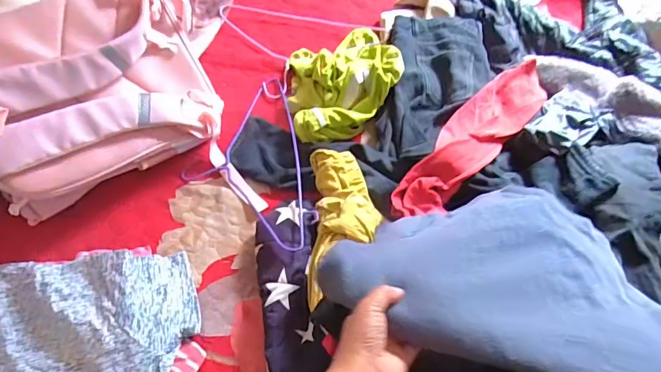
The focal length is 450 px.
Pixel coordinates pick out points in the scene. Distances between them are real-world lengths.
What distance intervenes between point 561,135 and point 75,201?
89.5cm

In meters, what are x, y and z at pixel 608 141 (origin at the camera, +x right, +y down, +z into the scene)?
(0.530, -0.084, 0.855)

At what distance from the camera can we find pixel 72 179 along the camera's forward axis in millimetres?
726

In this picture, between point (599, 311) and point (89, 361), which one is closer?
point (599, 311)

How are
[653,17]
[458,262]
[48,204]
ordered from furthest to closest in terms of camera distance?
1. [653,17]
2. [48,204]
3. [458,262]

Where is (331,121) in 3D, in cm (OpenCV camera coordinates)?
(0.2, -12.2, 84.2)

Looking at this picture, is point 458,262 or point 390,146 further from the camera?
point 390,146

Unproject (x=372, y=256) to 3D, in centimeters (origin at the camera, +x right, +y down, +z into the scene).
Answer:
(4.8, 8.1, 51.5)

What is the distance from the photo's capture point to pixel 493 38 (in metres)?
0.96

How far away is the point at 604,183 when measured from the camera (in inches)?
29.85

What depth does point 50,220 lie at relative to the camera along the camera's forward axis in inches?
32.32

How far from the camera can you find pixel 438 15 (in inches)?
38.85

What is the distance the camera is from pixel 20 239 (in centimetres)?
80.3

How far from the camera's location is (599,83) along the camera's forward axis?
89.4 centimetres

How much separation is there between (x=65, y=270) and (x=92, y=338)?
133 mm

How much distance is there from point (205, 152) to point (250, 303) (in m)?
0.30

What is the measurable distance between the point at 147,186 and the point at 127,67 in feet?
0.71

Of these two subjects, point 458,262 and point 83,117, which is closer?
point 458,262

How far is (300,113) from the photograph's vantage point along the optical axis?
870mm

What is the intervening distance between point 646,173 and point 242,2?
907 millimetres

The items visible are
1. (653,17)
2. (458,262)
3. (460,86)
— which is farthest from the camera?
(653,17)

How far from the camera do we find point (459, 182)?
75.8 centimetres
